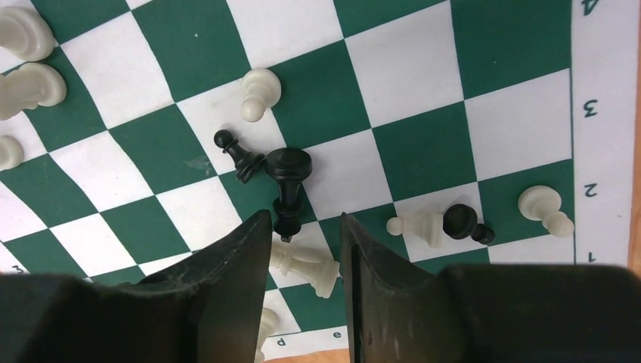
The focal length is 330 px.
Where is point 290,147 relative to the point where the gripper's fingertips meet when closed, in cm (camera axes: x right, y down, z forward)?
(-0.6, -3.2, -0.8)

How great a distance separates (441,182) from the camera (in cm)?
14.2

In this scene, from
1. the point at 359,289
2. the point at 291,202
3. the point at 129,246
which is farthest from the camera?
the point at 129,246

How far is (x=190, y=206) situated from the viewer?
0.531ft

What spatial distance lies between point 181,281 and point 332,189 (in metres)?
0.088

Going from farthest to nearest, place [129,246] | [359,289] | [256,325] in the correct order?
[129,246]
[256,325]
[359,289]

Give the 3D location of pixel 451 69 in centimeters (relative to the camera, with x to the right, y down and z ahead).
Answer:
(5.0, -4.1, 12.0)

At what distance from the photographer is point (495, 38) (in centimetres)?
11.4

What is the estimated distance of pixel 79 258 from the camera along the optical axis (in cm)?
18.8

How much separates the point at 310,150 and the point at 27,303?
0.115 meters

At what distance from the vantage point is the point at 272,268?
175 millimetres

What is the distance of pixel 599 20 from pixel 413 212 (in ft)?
0.312

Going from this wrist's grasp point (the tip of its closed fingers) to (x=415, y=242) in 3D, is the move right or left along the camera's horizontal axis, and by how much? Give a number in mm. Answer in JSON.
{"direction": "right", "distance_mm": 54}

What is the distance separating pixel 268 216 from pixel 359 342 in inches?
2.91

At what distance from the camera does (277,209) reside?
144mm

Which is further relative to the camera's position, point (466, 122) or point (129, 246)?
point (129, 246)

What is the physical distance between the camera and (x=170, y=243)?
0.574 feet

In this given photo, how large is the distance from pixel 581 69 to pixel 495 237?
3.03 inches

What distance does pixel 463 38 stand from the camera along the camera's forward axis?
0.378 ft

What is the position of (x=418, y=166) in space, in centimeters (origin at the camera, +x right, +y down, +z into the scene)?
(4.3, -0.6, 14.0)

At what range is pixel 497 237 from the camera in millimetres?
152

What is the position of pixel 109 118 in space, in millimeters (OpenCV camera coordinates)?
(-93, -27, 144)

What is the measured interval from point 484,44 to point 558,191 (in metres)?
0.073

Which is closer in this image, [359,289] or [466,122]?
[359,289]

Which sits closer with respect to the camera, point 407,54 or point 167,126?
point 407,54

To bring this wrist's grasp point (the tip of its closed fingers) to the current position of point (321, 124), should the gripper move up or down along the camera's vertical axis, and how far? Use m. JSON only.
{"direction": "up", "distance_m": 0.041}

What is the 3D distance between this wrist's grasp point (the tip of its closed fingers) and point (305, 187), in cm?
1.5
